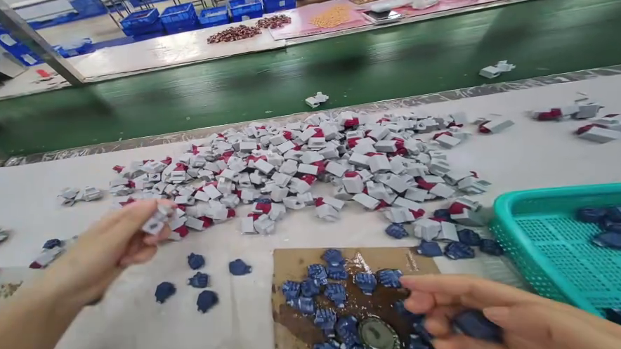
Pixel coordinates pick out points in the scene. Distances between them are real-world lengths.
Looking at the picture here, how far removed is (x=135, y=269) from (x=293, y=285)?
0.186 metres

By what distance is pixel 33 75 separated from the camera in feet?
1.979

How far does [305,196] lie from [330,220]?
45 mm

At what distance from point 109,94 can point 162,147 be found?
17.07 inches

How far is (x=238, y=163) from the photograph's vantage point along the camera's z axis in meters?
0.273

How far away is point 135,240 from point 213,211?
3.59 inches

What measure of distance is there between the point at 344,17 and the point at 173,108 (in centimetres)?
68.6

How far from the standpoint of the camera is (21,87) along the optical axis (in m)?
0.546

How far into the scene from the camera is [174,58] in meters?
0.620

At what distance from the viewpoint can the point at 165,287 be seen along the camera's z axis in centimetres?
22.0

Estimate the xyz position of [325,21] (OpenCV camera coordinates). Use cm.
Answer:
(5.0, -65.3, 70.9)

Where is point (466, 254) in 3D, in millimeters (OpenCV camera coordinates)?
(142, 101, 270)

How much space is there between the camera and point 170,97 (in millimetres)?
503

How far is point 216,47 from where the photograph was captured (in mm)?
647

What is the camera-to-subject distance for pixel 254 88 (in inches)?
21.50

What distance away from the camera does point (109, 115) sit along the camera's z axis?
48.6 cm

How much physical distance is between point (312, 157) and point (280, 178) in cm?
5.3

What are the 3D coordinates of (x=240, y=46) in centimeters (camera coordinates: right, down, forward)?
(-21.2, -53.5, 63.0)
